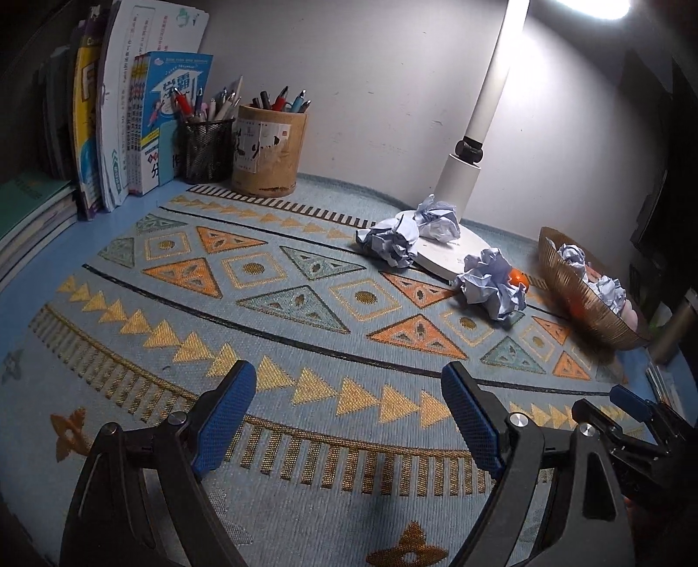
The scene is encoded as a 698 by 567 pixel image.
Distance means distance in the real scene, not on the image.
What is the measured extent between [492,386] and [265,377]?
16.8cm

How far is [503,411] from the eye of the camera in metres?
0.07

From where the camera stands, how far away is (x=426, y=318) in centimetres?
22.4

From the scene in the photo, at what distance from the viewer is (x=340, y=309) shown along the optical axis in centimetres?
21.0

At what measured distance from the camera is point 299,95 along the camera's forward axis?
0.27 m

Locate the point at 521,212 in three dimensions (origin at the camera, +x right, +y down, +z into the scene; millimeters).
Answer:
(299, -134, 373)

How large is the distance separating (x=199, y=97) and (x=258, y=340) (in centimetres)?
36.9

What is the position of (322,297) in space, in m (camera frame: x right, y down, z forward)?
(-0.019, 0.005, 0.215)

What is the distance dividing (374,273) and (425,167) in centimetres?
22.1

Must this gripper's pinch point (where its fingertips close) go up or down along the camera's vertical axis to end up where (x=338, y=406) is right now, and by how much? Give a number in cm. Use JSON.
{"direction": "down", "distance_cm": 3.3}

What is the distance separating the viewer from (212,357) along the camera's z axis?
150 millimetres

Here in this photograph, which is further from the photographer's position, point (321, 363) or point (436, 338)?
point (436, 338)

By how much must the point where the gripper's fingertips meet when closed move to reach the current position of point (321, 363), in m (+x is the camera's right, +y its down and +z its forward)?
(-0.016, 0.012, 0.037)

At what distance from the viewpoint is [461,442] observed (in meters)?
0.14

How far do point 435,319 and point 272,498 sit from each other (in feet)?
0.61

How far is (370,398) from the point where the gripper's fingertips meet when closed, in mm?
43

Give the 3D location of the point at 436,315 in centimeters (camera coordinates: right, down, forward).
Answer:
(8.1, 2.2, 23.0)

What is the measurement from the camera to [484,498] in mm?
109

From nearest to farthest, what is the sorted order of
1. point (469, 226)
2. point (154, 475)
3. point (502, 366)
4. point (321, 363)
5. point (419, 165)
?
point (154, 475)
point (321, 363)
point (502, 366)
point (419, 165)
point (469, 226)

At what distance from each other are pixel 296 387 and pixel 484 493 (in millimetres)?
137

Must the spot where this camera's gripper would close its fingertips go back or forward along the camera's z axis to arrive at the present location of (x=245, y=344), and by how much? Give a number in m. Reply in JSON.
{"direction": "forward", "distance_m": 0.034}

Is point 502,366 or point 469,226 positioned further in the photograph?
point 469,226

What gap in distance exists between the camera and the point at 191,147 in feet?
1.01

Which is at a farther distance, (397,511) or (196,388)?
(196,388)

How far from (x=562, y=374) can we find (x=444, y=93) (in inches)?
15.28

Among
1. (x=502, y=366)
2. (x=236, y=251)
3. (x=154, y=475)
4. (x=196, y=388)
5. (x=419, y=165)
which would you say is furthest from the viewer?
(x=419, y=165)

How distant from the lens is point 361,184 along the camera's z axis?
0.39 meters
